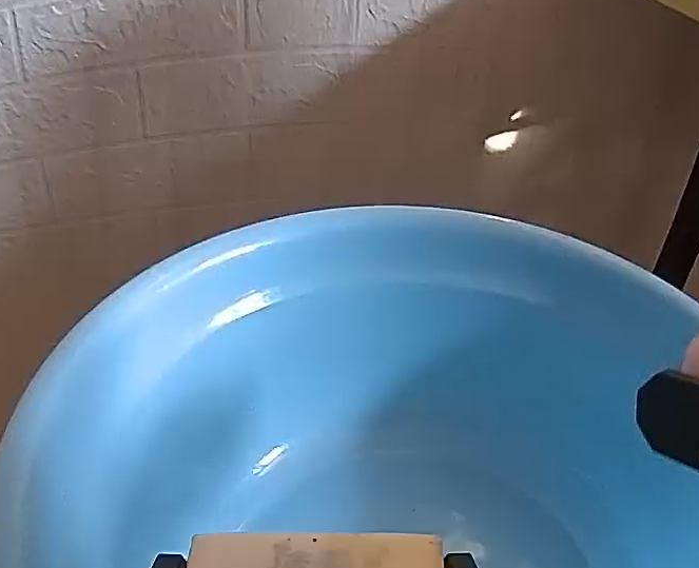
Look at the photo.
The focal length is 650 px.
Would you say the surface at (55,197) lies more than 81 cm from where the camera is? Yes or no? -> No.
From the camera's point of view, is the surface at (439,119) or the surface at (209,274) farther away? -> The surface at (439,119).
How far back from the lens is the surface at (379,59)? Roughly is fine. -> Approx. 58 cm.
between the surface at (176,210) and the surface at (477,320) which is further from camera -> The surface at (176,210).
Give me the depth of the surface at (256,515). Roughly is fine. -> Approx. 24 cm.
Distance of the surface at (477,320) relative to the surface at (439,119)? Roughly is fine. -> Approx. 40 cm.
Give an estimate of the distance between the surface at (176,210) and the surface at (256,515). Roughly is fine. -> Approx. 43 cm.
